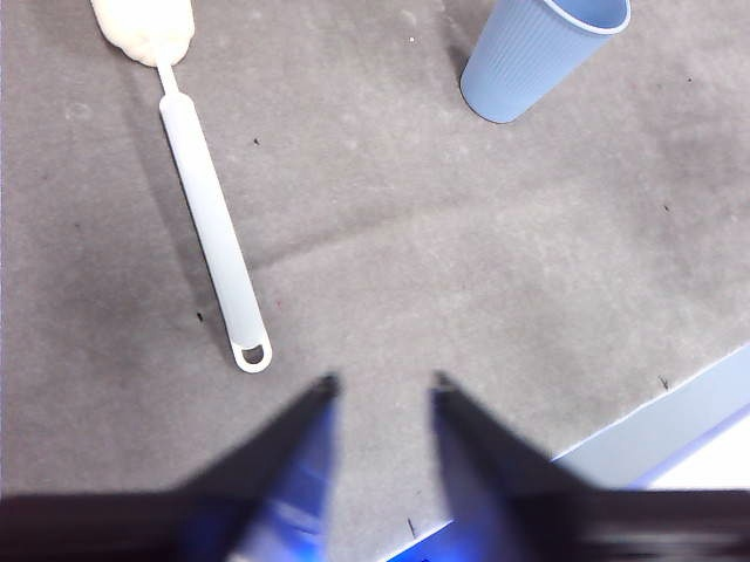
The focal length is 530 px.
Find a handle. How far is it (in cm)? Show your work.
Position in the image: (249, 338)
Opposite edges: (172, 89), (258, 371)
Apparent span = √((258 − 172)² + (371 − 89)²) = 295 px
Actual span ≈ 17.0 cm
Distance = focal length × actual span / apparent span = 530 × 17.0 / 295 = 30.5 cm
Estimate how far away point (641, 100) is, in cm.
50.4
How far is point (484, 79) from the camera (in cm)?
38.3
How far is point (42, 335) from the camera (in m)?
0.256
